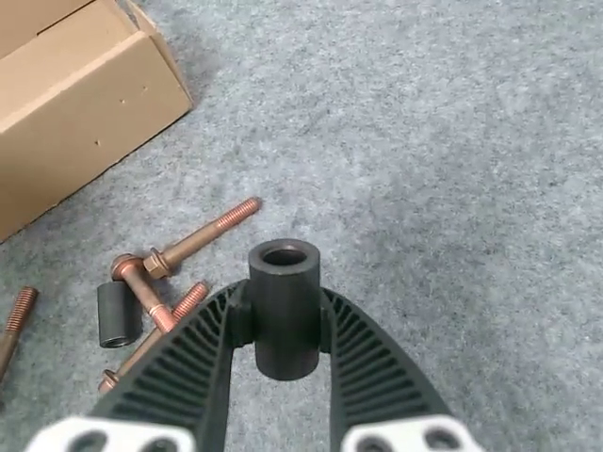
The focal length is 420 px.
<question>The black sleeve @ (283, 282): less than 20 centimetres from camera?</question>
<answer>yes</answer>
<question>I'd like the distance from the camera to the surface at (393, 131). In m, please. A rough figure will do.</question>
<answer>Roughly 0.27 metres.</answer>
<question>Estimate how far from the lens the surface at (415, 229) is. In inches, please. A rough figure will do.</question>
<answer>Roughly 10 inches.</answer>
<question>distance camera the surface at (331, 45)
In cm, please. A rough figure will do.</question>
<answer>Somewhere near 31 centimetres.</answer>
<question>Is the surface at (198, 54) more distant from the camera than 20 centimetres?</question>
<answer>yes</answer>
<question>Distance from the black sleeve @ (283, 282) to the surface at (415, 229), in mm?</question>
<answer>Roughly 148 millimetres in a straight line.</answer>
